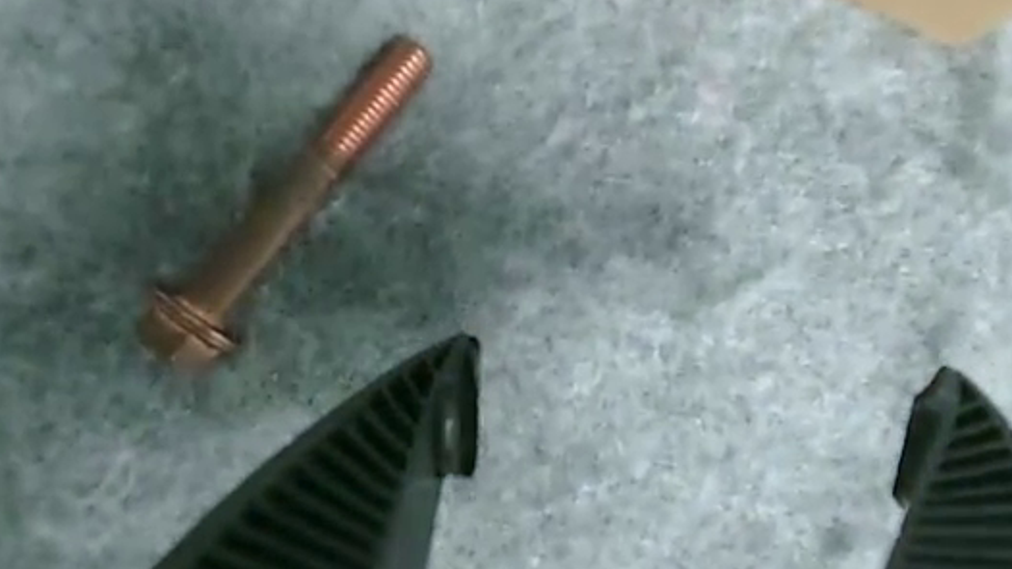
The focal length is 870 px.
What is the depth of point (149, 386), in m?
0.161
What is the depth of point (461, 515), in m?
0.161
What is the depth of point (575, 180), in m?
0.172
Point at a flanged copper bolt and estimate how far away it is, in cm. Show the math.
Location: (186, 325)
Edges: (160, 355), (431, 65)
Size in pixels = √((431 - 160)² + (355 - 65)²) = 397 px
True size ≈ 7.3 cm
Depth = focal length × true size / size in pixels = 870 × 7.3 / 397 = 16.0 cm
